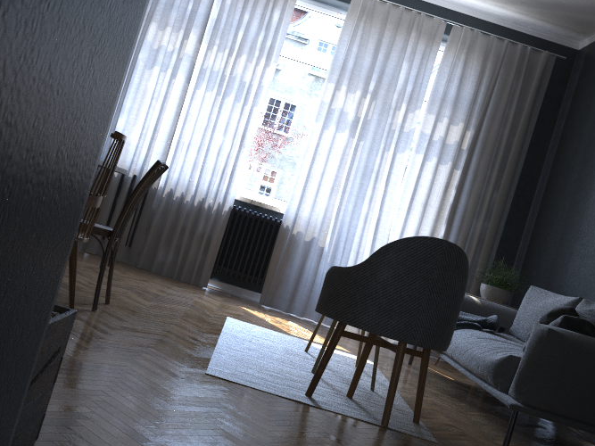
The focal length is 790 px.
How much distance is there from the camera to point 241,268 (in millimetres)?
6850

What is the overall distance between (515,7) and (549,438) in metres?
3.77

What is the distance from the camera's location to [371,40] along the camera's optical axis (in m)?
6.73

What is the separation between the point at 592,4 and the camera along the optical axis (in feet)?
19.8

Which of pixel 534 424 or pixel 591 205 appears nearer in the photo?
pixel 534 424

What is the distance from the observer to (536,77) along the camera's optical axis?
6.75 metres

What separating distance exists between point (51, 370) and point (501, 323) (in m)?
4.26

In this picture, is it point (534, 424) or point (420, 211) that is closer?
point (534, 424)

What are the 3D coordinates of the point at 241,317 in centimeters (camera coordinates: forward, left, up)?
(547, 39, -65)

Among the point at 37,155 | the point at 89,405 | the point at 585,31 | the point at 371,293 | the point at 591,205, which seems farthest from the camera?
the point at 585,31

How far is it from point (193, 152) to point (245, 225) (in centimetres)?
75

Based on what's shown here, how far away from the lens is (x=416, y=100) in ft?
22.0

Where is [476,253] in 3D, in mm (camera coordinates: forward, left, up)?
(6781, -1535, -263)

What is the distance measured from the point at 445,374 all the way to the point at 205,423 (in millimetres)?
3605

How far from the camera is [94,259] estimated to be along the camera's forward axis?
6.29 meters

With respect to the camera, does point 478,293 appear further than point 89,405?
Yes

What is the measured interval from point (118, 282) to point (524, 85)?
3.84 m

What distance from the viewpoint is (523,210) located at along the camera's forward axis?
6.96 m

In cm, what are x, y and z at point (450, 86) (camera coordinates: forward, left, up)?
(671, -130, 116)

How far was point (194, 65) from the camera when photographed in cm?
663

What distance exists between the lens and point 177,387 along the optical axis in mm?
2852

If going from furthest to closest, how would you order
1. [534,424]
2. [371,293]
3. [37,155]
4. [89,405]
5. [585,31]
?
1. [585,31]
2. [534,424]
3. [371,293]
4. [89,405]
5. [37,155]

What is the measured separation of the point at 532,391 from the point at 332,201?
3.36 metres
